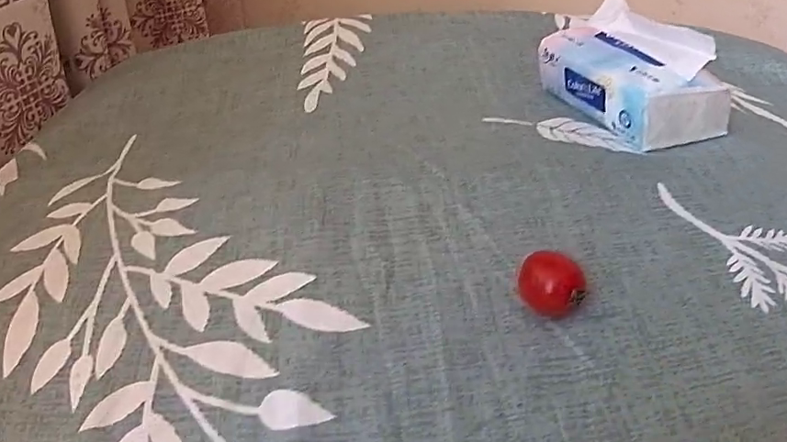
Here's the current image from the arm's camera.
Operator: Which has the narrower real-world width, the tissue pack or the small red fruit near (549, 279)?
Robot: The small red fruit.
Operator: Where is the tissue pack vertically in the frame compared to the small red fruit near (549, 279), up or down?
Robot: Up.
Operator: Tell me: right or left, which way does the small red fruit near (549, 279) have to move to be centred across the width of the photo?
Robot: Left.
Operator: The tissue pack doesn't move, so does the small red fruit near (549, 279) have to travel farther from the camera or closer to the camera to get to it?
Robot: Farther.
